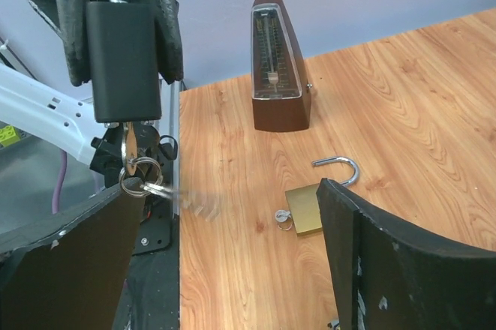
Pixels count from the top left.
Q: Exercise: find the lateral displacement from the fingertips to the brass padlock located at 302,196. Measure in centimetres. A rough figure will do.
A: 9 centimetres right.
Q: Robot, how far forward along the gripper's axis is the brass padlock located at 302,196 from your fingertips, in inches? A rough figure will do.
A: ~6 inches.
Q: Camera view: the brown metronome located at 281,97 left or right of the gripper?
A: Right.
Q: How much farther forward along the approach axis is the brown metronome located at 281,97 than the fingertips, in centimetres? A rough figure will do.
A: ~30 centimetres.
